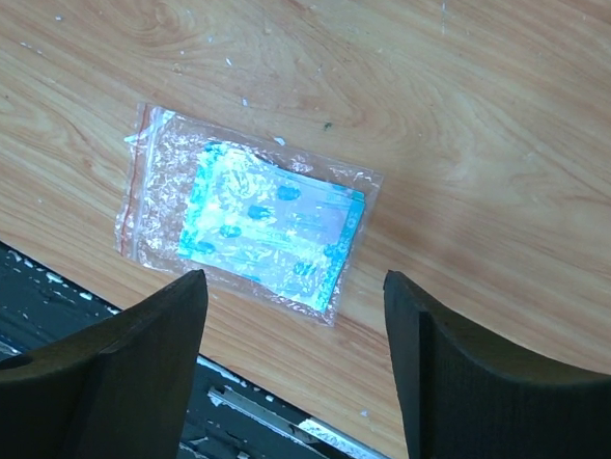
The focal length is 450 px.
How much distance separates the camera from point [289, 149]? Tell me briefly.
Relative to the camera, point [289, 149] sits at a depth of 22.8 centimetres.

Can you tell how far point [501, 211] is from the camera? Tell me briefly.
The range from the camera to point [501, 211] is 21.8 centimetres.

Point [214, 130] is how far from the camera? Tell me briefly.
Point [214, 130] sits 23.1 centimetres from the camera.

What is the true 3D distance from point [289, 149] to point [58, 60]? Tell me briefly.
The straight-line distance between point [289, 149] and point [58, 60] is 13.4 centimetres.

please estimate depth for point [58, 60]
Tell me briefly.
Along the camera's viewing axis, point [58, 60] is 23.8 centimetres out.

